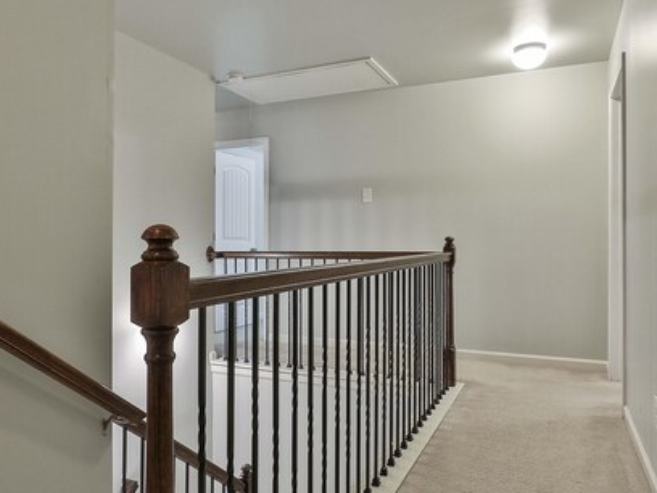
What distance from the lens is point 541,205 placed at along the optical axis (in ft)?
13.3

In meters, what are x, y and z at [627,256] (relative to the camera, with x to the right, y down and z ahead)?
(1.48, 0.05, 2.59)

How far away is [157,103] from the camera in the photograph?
3807mm

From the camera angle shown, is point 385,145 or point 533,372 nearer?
point 533,372

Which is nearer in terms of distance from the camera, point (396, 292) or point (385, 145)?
point (396, 292)

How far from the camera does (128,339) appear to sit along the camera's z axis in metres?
3.45

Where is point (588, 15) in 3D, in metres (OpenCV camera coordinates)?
(1.53, -1.36, 3.07)

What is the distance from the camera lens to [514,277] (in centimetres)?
415

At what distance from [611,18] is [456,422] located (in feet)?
8.28

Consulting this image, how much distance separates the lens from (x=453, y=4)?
297 centimetres

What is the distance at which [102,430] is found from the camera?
155 centimetres

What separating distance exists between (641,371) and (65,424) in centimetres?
221

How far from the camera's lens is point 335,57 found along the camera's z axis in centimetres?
383

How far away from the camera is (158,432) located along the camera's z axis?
873 mm

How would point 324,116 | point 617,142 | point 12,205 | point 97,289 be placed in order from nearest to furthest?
point 12,205 < point 97,289 < point 617,142 < point 324,116

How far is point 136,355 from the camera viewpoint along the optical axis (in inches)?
138

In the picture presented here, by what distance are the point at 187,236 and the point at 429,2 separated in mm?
2408

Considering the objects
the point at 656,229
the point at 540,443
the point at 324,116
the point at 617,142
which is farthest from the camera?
the point at 324,116

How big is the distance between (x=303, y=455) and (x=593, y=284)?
2.52 metres

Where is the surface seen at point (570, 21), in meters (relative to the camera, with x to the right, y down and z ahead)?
(1.47, -1.36, 3.17)

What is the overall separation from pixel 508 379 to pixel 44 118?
316cm

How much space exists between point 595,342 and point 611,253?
73cm
